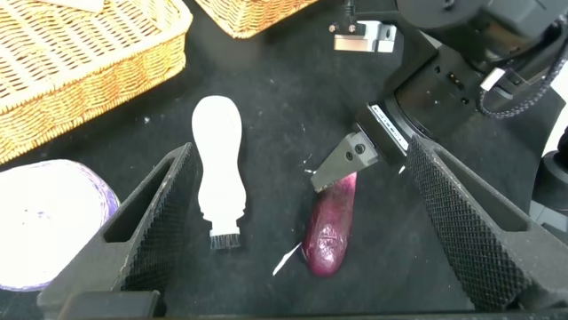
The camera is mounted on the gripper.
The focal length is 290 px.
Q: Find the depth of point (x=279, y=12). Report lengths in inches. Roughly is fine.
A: Roughly 15 in.
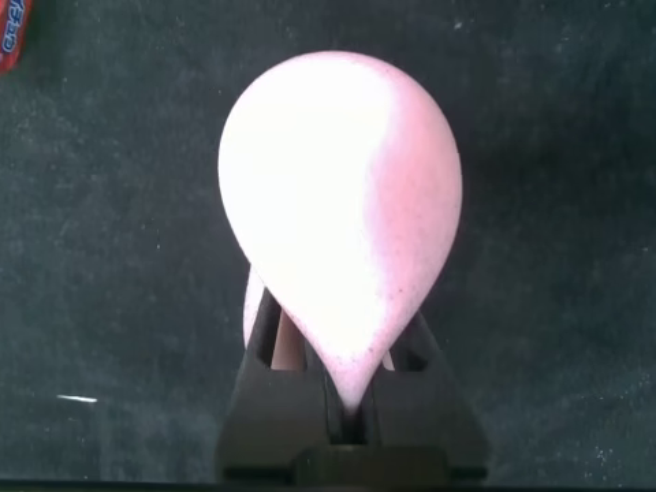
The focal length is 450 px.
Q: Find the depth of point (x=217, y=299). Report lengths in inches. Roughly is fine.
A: Roughly 6 in.
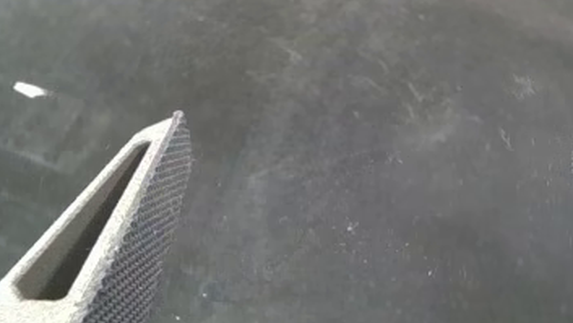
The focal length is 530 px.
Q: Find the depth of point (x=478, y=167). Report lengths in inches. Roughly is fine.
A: Roughly 13 in.
